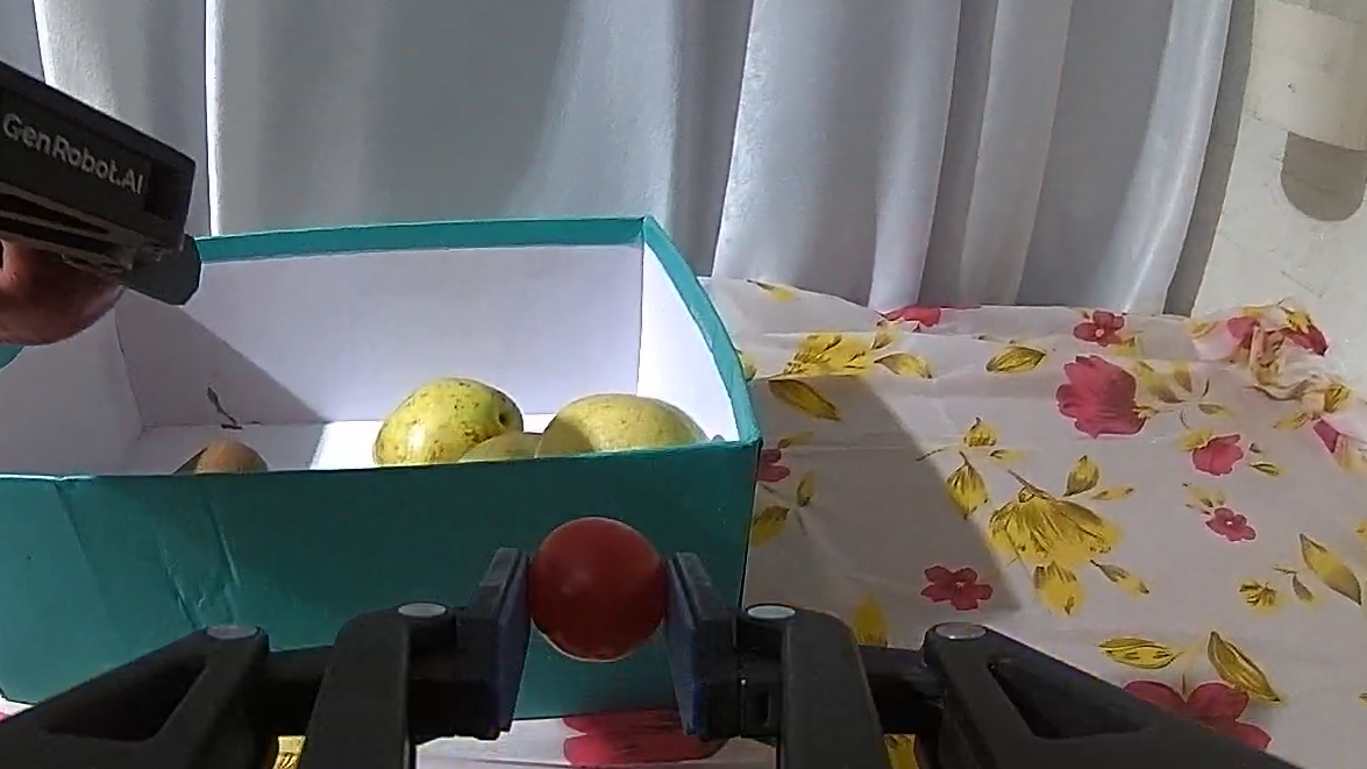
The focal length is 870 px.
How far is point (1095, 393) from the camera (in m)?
0.475
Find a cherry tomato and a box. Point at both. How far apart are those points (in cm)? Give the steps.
Cherry tomato: at (596, 577), depth ≈ 12.3 cm
Box: at (72, 556), depth ≈ 23.0 cm
Offset in the image plane ≈ 16.4 cm
Depth offset = 23.0 − 12.3 = 10.7 cm
Distance = √(offset in the image plane² + depth offset²) = √(16.4² + 10.7²) = 19.6 cm
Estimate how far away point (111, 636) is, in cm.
24.7
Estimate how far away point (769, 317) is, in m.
0.540
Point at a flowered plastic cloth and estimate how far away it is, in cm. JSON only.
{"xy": [1172, 504], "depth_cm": 37.7}
